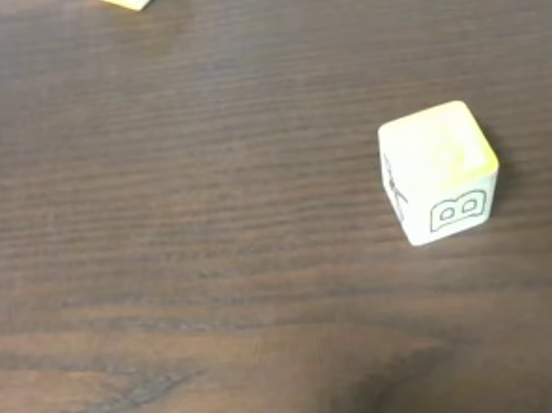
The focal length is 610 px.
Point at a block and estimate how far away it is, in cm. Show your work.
Position in the image: (435, 148)
Endpoints: (419, 112), (460, 230)
Apparent size = √((460 − 419)² + (230 − 112)²) = 125 px
True size ≈ 4.1 cm
Depth = focal length × true size ÷ apparent size = 610 × 4.1 ÷ 125 = 20.0 cm
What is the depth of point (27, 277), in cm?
21.4
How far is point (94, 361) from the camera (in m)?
0.198
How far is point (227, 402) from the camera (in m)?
0.188
